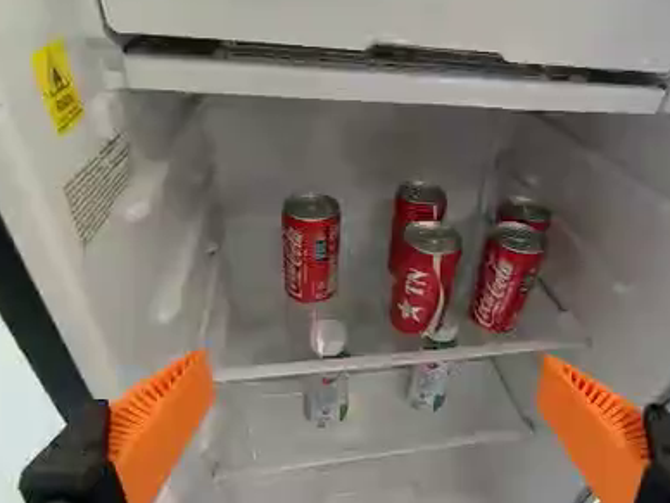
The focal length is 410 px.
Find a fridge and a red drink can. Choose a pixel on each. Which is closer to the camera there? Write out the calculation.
Fridge: at (132, 42), depth ≈ 20.9 cm
Red drink can: at (515, 210), depth ≈ 43.5 cm
Compare the depths: 20.9 < 43.5
Closer to the camera: fridge
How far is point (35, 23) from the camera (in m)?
0.15
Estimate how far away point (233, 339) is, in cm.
59.7
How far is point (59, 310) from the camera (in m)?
0.18
